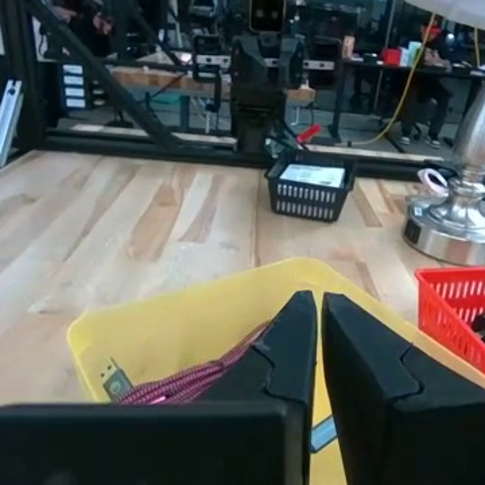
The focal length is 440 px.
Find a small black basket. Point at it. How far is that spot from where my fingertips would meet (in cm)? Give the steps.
Where the fingertips would meet: at (328, 315), depth ≈ 10.9 cm
Small black basket: at (301, 200), depth ≈ 56.8 cm
Ahead = object depth − fingertip depth = 56.8 − 10.9 = 45.9 cm
Right of the fingertips ≈ 1.0 cm
Down from the fingertips ≈ -7.1 cm
Straight-line distance = √(ahead² + right² + down²) = √(45.9² + 1.0² + (-7.1)²) = 46.5 cm
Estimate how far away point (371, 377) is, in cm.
7.0
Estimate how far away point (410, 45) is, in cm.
388.5
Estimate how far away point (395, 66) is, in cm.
390.4
